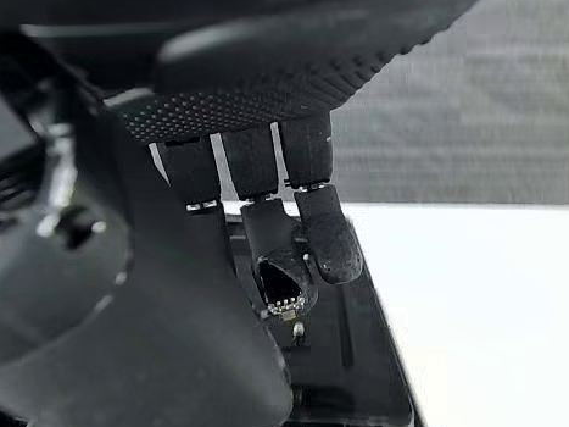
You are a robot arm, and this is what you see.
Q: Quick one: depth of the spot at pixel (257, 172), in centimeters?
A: 13.2 cm
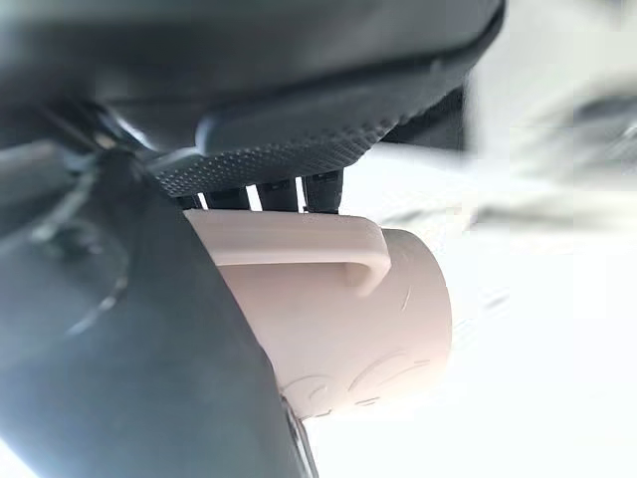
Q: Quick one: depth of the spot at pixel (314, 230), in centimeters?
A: 8.5 cm
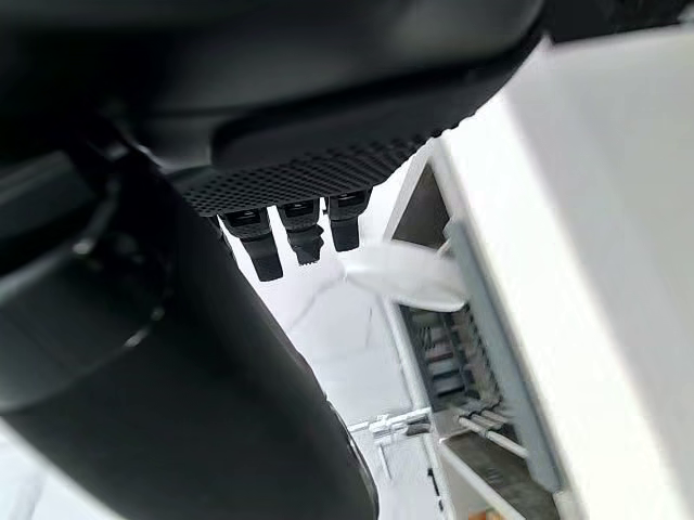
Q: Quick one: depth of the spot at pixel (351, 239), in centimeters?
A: 16.8 cm
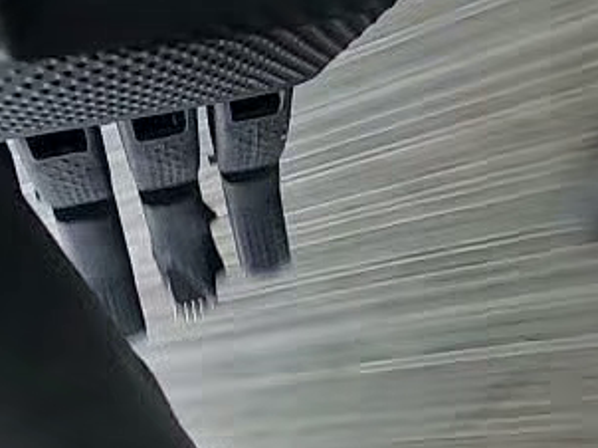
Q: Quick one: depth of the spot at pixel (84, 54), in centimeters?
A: 6.8 cm
